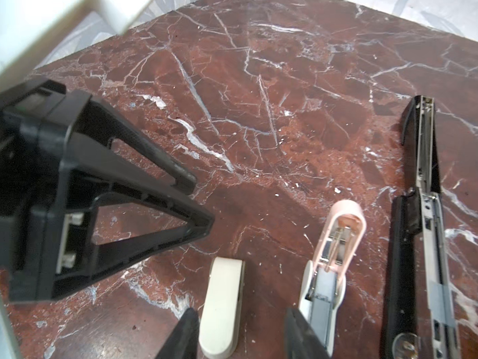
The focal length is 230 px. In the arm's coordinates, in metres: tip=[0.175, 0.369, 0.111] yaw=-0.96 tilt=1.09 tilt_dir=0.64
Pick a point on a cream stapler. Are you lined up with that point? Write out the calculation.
Cream stapler: at (222, 306)
Where the gripper would land, going straight down: (244, 339)
Error right in the picture ≈ -0.014 m
Error up in the picture ≈ 0.015 m
Picture right, in the arm's axes = (cos(yaw), sin(yaw)) = (cos(-0.96), sin(-0.96)) = (0.574, -0.819)
Picture up, in the arm's axes = (-sin(yaw), cos(yaw)) = (0.819, 0.574)
Move = error right · picture right + error up · picture up = -0.014 · (0.574, -0.819) + 0.015 · (0.819, 0.574) = (0.004, 0.020) m
Target = tip + move = (0.175, 0.369) + (0.004, 0.020) = (0.179, 0.389) m
Distance to move = √(0.004² + 0.020²) = 0.02040 m
Lined up (within 0.02 m)? 0.02040 ≥ 0.02, so no
